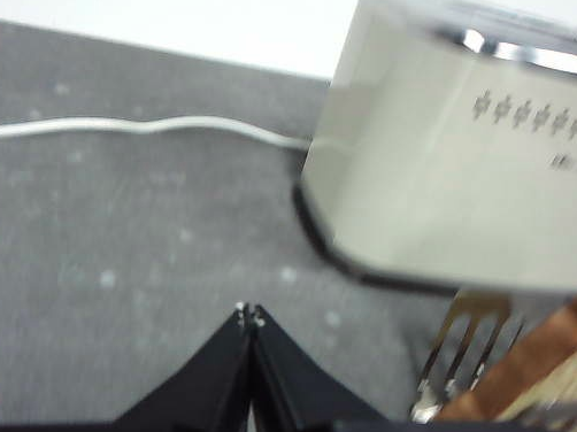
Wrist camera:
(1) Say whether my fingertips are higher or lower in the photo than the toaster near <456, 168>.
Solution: lower
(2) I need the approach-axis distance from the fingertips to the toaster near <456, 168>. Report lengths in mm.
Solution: 197
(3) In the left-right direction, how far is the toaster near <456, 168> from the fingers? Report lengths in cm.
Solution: 12.7 right
